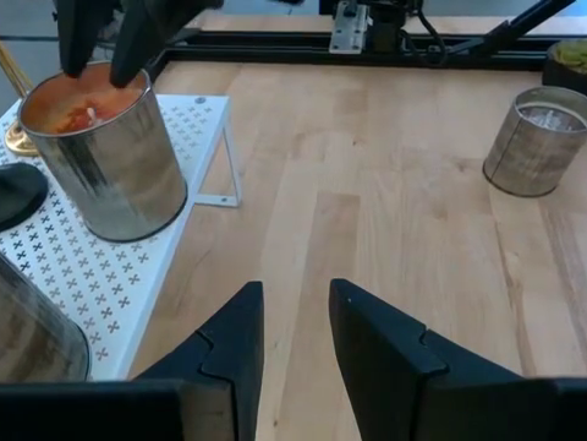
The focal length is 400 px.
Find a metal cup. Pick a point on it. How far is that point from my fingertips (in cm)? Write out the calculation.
Where the fingertips would meet: pixel (293, 294), depth ≈ 11.0 cm
Metal cup: pixel (553, 118), depth ≈ 40.0 cm
Ahead = object depth − fingertip depth = 40.0 − 11.0 = 29.0 cm
Right of the fingertips ≈ 29.3 cm
Down from the fingertips ≈ -12.8 cm
Straight-line distance = √(ahead² + right² + down²) = √(29.0² + 29.3² + (-12.8)²) = 43.2 cm
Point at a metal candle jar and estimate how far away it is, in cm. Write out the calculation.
Pixel: (110, 159)
Edge pixels: (52, 173), (166, 132)
Size in pixels = √((166 − 52)² + (173 − 132)²) = 121 px
Physical size ≈ 6.7 cm
Distance = focal length × physical size ÷ size in pixels = 400 × 6.7 ÷ 121 = 22.1 cm
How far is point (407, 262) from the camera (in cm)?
39.6
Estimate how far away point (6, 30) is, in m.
2.83
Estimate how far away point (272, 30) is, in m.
0.73
